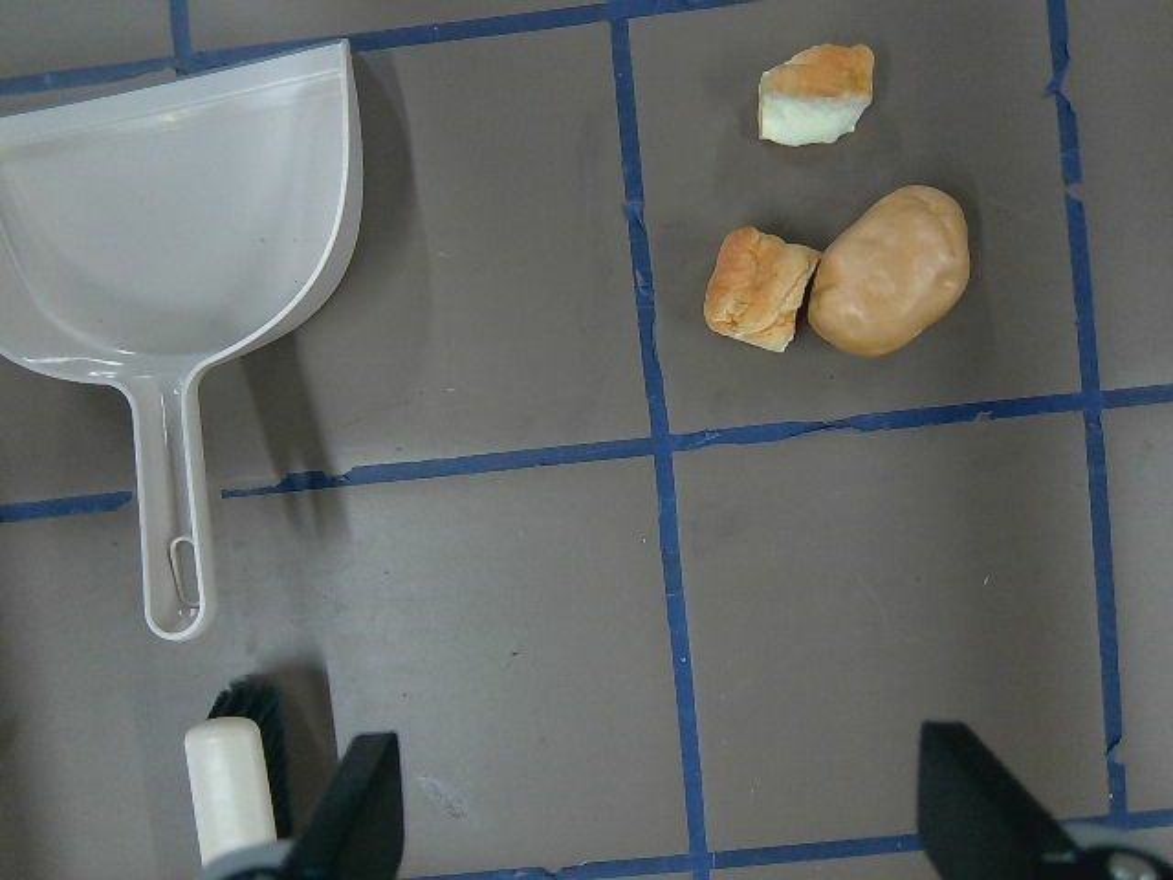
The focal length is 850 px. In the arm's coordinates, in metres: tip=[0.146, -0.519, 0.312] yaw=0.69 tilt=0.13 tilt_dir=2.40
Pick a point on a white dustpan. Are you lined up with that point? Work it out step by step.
White dustpan: at (180, 215)
Going straight down, the gripper lands at: (625, 550)
Offset right in the picture ≈ -0.241 m
Offset up in the picture ≈ 0.192 m
Picture right, in the arm's axes = (cos(yaw), sin(yaw)) = (cos(0.69), sin(0.69)) = (0.771, 0.637)
Picture up, in the arm's axes = (-sin(yaw), cos(yaw)) = (-0.637, 0.771)
Move = offset right × picture right + offset up × picture up = -0.241 × (0.771, 0.637) + 0.192 × (-0.637, 0.771) = (-0.308, -0.005) m
New position = tip + move = (0.146, -0.519) + (-0.308, -0.005) = (-0.162, -0.524) m
Length of the move = √((-0.308)² + (-0.005)²) = 0.308 m
Lined up (within 0.02 m)? 0.308 ≥ 0.02, so no
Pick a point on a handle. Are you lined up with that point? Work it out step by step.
Handle: at (169, 440)
Going straight down, the gripper lands at: (625, 550)
Offset right in the picture ≈ -0.219 m
Offset up in the picture ≈ 0.066 m
Picture right, in the arm's axes = (cos(yaw), sin(yaw)) = (cos(0.69), sin(0.69)) = (0.771, 0.637)
Picture up, in the arm's axes = (-sin(yaw), cos(yaw)) = (-0.637, 0.771)
Move = offset right × picture right + offset up × picture up = -0.219 × (0.771, 0.637) + 0.066 × (-0.637, 0.771) = (-0.211, -0.089) m
New position = tip + move = (0.146, -0.519) + (-0.211, -0.089) = (-0.065, -0.608) m
Length of the move = √((-0.211)² + (-0.089)²) = 0.229 m
Lined up (within 0.02 m)? 0.229 ≥ 0.02, so no
